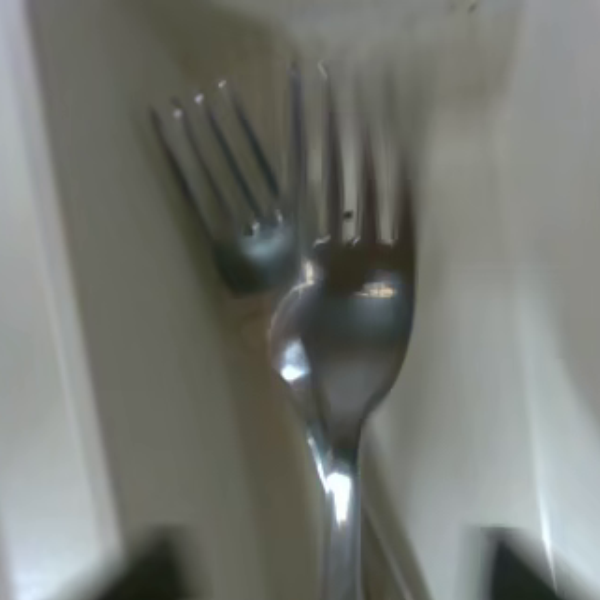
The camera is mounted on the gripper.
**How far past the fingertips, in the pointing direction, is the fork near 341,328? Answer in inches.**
2.6 in forward.

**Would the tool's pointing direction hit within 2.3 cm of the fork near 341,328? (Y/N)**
Y

